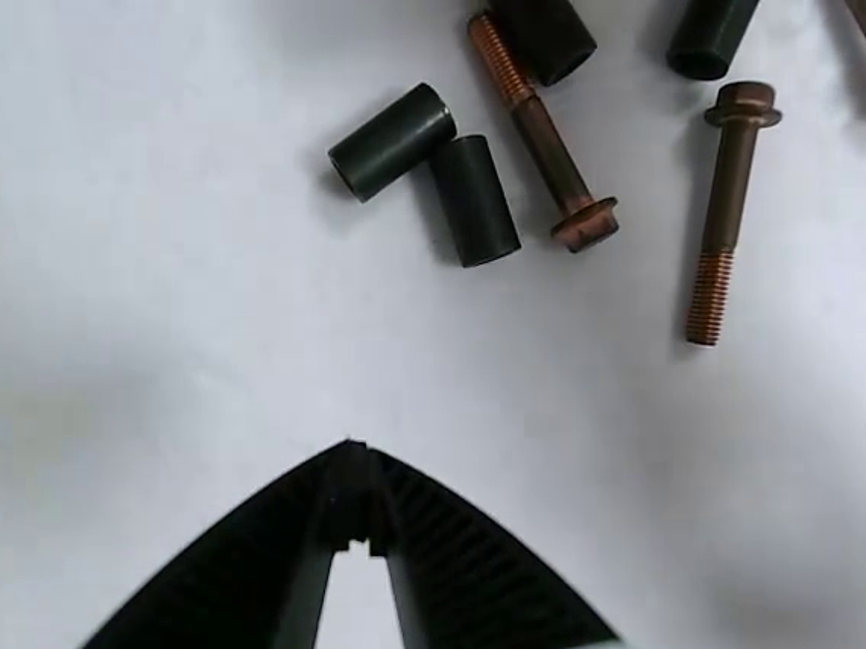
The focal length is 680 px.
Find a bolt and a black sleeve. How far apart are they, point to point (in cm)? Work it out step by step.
Bolt: at (541, 128), depth ≈ 19.8 cm
Black sleeve: at (389, 140), depth ≈ 19.2 cm
Offset across the image ≈ 4.4 cm
Depth offset = 19.8 - 19.2 = 0.6 cm
Distance = sqrt(offset across the image^2 + depth offset^2) = sqrt(4.4^2 + 0.6^2) = 4.4 cm
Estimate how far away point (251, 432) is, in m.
0.205
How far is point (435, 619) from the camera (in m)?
0.089
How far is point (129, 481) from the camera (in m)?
0.205
